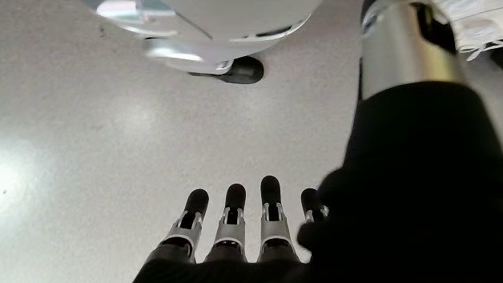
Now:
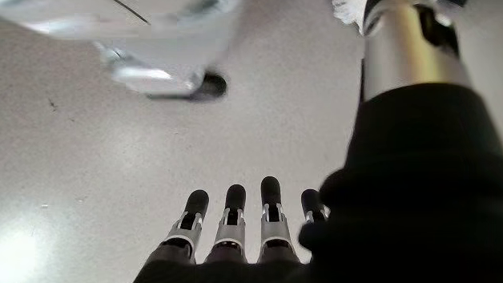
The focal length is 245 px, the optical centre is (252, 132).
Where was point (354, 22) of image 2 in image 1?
hidden
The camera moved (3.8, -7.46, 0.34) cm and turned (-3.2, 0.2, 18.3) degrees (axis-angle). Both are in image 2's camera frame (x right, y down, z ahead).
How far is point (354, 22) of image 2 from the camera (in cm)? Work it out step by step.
Match in image 1: hidden, so can't triangulate
Depth ≈ 57.3 cm
